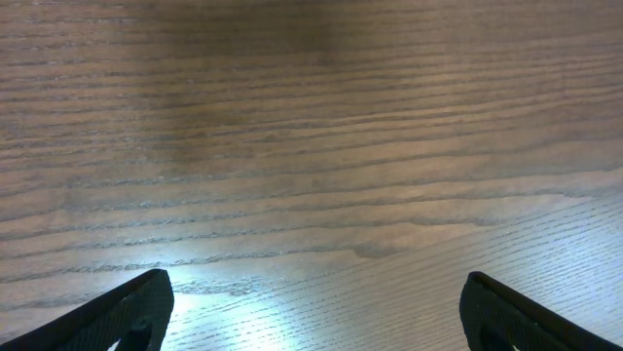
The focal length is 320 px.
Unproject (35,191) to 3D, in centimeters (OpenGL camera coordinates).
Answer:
(-13.7, -0.8, -15.4)

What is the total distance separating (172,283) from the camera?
0.577 feet

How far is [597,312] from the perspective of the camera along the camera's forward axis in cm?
27.2

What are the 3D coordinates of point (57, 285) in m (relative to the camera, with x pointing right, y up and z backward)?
(-0.132, -0.056, -0.161)

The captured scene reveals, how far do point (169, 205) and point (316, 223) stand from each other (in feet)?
0.277

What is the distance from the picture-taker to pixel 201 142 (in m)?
0.172

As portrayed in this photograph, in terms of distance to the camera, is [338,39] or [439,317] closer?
[338,39]

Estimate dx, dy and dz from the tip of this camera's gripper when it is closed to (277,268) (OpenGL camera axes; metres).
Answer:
(-0.021, -0.022, -0.096)

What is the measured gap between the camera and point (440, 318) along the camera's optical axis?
228mm

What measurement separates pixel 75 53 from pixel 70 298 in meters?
0.125

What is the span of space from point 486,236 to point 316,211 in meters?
0.132

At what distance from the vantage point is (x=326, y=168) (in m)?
0.193

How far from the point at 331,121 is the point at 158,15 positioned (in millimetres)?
107

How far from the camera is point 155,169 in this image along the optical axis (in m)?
0.167

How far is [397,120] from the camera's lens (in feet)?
0.661

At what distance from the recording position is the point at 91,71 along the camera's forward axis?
155mm

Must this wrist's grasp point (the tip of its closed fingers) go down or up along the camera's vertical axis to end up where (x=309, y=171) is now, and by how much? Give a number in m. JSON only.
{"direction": "up", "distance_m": 0.037}

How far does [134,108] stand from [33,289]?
105 mm

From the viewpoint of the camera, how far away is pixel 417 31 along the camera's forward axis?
0.198 metres

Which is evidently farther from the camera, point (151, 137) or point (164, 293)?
point (151, 137)

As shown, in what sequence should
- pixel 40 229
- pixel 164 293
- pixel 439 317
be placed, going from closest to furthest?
pixel 164 293 < pixel 40 229 < pixel 439 317

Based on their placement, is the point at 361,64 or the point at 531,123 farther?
the point at 531,123

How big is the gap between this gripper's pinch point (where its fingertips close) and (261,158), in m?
0.101

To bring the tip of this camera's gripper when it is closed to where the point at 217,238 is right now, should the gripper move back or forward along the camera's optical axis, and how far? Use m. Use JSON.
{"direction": "forward", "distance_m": 0.085}

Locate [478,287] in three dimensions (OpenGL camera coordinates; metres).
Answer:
(0.045, -0.030, -0.086)

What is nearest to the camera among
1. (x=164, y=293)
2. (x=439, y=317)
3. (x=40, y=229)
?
(x=164, y=293)

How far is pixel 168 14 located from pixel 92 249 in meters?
0.128
